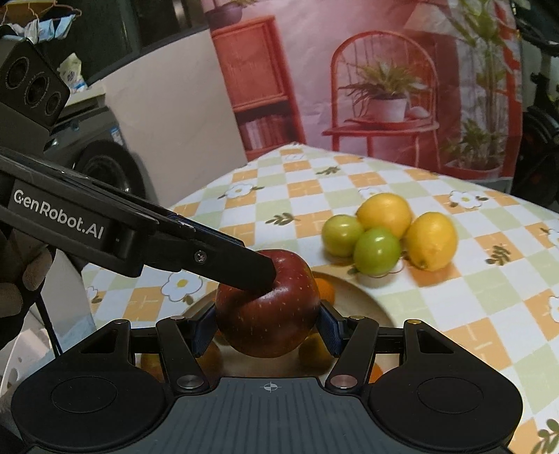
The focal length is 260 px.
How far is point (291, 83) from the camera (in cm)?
71.5
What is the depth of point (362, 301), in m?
0.203
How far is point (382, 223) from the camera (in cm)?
25.5
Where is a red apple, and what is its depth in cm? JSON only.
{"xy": [268, 325], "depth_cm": 11.2}
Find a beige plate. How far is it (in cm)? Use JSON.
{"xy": [352, 301], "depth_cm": 21.1}
